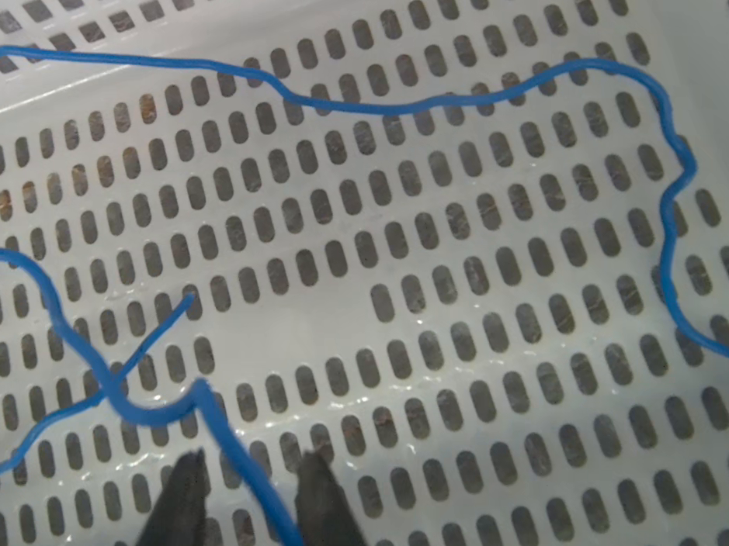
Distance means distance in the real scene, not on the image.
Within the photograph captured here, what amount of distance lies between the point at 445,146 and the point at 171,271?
0.092 meters

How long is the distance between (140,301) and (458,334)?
3.83 inches

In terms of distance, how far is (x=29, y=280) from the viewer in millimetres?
155

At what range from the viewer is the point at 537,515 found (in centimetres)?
16.6

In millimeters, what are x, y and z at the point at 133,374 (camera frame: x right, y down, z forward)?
(-72, 30, 157)

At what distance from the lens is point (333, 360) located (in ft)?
0.537

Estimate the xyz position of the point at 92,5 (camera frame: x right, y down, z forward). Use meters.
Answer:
(-0.080, -0.074, 0.134)

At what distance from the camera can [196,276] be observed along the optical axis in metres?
0.159

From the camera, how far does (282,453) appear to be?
0.529 ft

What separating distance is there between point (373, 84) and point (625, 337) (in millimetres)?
98

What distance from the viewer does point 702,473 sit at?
0.556 ft

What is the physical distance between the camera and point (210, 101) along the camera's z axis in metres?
0.160

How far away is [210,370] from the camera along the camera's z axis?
16.3cm

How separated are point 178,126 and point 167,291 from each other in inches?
1.99

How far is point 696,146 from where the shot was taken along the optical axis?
16.9 cm

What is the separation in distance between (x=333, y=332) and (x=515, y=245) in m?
0.058

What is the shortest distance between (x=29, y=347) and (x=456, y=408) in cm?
13.4

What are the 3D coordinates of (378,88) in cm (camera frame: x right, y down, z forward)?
(0.4, -5.6, 16.7)
